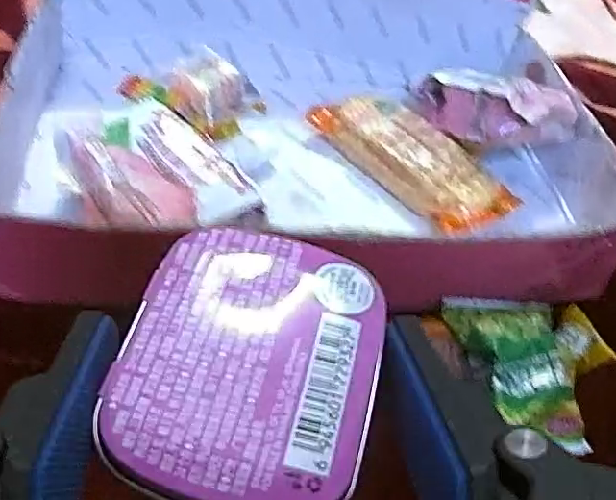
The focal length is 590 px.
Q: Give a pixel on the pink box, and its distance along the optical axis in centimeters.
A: column 231, row 268, 11.6 centimetres
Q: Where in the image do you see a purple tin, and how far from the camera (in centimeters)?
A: column 242, row 381, 10.2 centimetres
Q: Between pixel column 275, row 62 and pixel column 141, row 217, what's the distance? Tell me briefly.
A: Roughly 16.7 centimetres.
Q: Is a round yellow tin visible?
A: No
